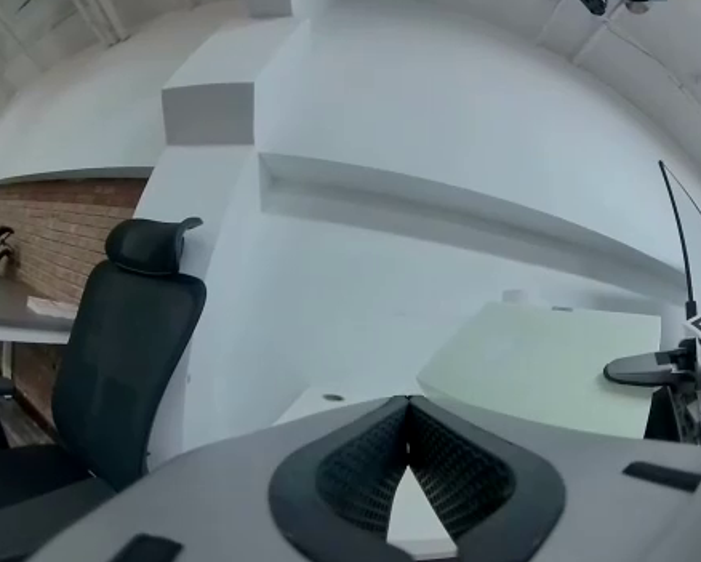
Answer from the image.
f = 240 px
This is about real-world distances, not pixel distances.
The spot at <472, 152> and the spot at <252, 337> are 103.5 centimeters apart.
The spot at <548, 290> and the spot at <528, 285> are 10.5 centimeters apart.
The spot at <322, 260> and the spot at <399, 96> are 72.3 centimeters apart.
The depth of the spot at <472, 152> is 74.9 centimeters.
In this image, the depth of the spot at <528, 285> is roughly 80.3 centimeters.
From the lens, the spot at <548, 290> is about 79.3 centimeters away.
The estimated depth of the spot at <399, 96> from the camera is 81.3 centimeters.
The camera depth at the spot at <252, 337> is 83.2 centimeters.
